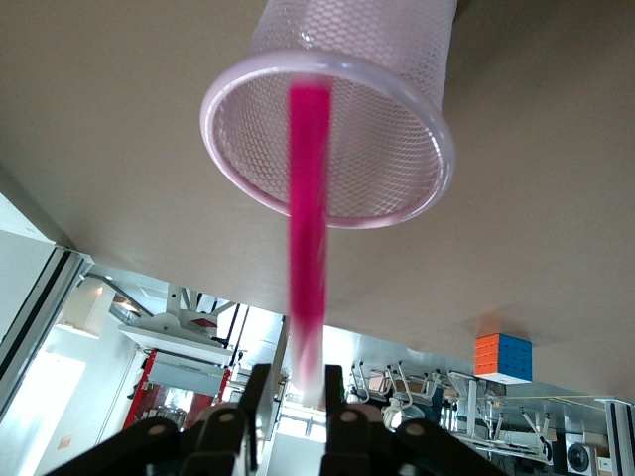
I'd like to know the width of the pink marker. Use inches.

0.5

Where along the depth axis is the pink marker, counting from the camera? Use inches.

5.2

